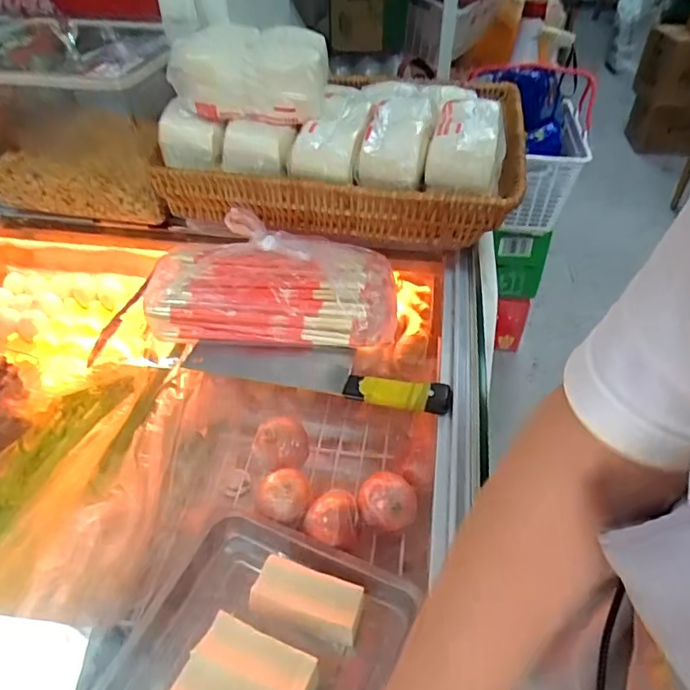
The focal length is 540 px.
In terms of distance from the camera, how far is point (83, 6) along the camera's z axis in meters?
0.908

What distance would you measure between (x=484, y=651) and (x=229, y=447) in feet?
1.894

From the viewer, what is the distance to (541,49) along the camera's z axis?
1161 millimetres

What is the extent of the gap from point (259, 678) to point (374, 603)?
0.147 m

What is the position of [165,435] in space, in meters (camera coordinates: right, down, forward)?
(-0.244, 0.124, 0.732)

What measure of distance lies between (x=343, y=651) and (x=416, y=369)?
0.341 m

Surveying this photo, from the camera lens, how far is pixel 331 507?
670 millimetres

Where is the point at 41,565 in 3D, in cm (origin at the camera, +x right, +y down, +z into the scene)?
(-30.0, 21.8, 53.1)

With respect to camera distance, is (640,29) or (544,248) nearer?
(544,248)

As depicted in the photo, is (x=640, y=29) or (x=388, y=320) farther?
(x=640, y=29)

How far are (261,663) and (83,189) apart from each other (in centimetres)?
61.1

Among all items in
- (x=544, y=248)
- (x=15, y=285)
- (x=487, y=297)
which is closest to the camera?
(x=487, y=297)

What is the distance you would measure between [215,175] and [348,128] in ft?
0.500

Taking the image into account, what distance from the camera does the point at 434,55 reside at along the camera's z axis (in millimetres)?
1113

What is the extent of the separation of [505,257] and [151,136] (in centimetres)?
93.1

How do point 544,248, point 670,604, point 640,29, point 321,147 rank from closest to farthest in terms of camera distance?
point 670,604
point 321,147
point 544,248
point 640,29

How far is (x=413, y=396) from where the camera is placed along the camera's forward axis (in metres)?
0.496

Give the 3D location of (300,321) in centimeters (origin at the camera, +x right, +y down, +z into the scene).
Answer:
(-4.6, -2.5, 55.6)

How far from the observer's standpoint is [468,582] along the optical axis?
0.918 ft

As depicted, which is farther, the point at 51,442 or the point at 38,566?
the point at 51,442

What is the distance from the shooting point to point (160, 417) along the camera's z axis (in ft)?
2.434

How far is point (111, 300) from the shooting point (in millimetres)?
928

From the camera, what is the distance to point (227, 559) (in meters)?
0.666
